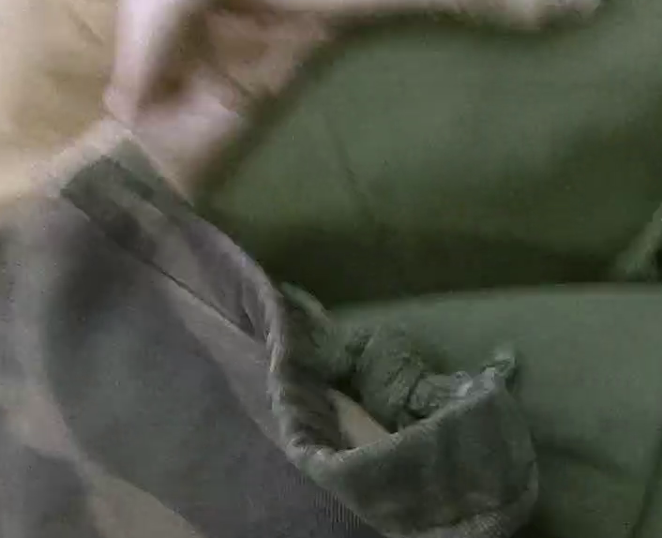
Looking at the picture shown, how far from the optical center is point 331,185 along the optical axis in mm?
154

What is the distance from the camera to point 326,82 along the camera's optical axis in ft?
0.509

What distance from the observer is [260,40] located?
0.157 meters

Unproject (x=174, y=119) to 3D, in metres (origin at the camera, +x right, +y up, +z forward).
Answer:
(-0.045, 0.043, 0.156)

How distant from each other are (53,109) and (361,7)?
0.205 meters

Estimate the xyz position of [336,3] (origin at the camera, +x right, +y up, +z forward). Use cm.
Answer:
(-0.2, 7.6, 15.4)

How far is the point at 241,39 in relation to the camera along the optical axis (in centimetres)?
15.7

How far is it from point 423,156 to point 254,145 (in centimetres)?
4.7

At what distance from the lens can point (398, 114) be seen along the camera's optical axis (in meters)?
0.148

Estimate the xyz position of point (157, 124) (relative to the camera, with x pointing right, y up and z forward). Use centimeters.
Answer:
(-5.0, 4.2, 15.6)

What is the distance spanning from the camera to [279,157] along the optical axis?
0.516ft

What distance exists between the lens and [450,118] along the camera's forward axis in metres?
0.143

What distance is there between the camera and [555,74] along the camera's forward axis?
0.137m

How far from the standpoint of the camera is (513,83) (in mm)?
140
